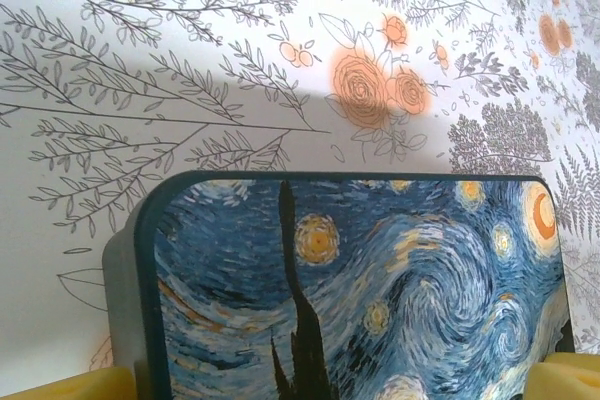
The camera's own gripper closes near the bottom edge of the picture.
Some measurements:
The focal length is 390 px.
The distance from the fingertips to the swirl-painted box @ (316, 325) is 1.5 centimetres.
